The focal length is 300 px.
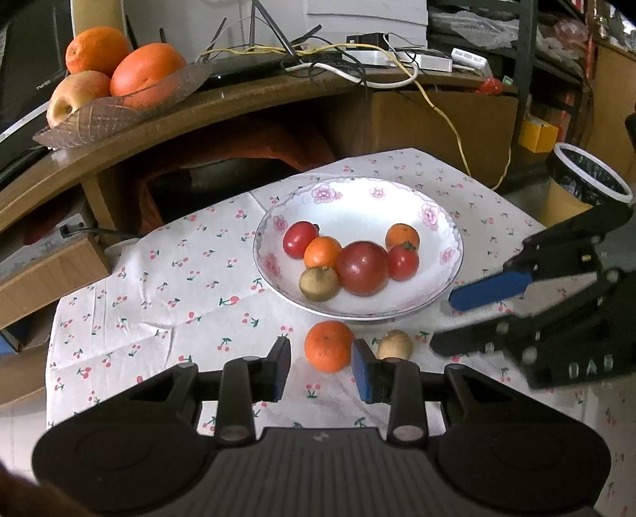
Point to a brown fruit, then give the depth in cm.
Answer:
(318, 283), 21.9 cm

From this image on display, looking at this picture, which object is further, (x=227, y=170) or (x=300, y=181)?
(x=227, y=170)

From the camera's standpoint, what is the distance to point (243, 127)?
1.351ft

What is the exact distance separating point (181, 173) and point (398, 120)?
0.350m

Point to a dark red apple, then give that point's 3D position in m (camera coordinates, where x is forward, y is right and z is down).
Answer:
(363, 269), at (0.217, 0.032, -0.005)

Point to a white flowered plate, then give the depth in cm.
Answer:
(445,223), 25.9 cm

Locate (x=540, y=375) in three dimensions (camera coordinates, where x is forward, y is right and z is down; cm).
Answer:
(9.2, 9.2, 4.2)

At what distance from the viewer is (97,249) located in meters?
0.261

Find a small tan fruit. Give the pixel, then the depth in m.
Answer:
(394, 344), 0.193 m

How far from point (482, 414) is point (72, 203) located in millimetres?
440

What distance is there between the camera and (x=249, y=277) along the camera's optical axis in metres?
0.270

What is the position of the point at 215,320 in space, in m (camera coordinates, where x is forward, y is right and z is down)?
(0.238, -0.088, 0.038)

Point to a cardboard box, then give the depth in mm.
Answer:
[538, 136], 776 mm

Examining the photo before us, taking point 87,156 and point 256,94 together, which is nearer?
point 87,156

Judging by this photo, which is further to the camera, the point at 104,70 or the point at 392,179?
the point at 392,179

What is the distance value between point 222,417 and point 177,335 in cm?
19.0

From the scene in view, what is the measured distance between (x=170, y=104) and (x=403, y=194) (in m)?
0.279

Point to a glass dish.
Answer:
(119,111)

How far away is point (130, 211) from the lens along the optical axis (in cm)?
34.2

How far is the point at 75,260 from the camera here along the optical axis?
0.811ft

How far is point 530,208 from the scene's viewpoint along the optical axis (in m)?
0.811

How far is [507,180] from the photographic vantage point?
0.723 m

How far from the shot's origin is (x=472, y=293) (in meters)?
0.174
